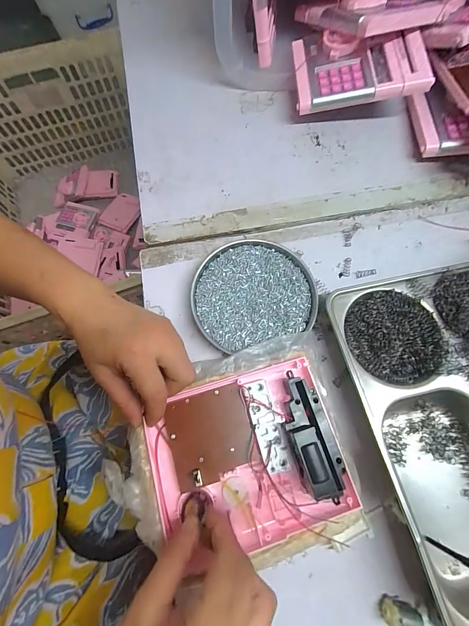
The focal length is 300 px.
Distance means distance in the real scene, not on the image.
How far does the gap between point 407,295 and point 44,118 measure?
128.3 centimetres

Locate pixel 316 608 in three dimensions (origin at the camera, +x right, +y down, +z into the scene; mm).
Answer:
(70, 254, 277)

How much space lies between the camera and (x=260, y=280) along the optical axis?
0.344 m

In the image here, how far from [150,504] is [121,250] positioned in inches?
36.01

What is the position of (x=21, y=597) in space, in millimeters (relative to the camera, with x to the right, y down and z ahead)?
(-167, 221, 240)

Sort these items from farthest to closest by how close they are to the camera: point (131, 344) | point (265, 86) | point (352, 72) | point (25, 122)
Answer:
point (25, 122)
point (265, 86)
point (352, 72)
point (131, 344)

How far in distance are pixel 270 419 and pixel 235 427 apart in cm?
3.3

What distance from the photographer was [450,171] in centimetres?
39.9

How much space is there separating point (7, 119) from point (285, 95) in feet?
3.443

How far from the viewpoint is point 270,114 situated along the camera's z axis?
16.59 inches

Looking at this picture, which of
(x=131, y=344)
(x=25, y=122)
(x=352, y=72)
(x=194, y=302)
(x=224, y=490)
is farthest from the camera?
(x=25, y=122)

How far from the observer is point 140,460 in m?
0.266

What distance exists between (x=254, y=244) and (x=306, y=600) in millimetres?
340

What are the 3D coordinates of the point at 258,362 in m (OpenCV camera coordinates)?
(0.022, 0.047, 0.297)

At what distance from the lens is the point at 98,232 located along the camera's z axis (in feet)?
3.377

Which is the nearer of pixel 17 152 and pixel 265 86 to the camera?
pixel 265 86

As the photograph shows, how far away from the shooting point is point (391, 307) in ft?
1.040

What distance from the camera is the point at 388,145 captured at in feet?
1.359

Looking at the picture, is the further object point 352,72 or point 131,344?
point 352,72

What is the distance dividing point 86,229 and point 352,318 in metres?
1.028

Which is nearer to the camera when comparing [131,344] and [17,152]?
[131,344]

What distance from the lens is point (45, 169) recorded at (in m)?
1.141

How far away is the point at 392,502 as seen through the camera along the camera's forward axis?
0.298 m
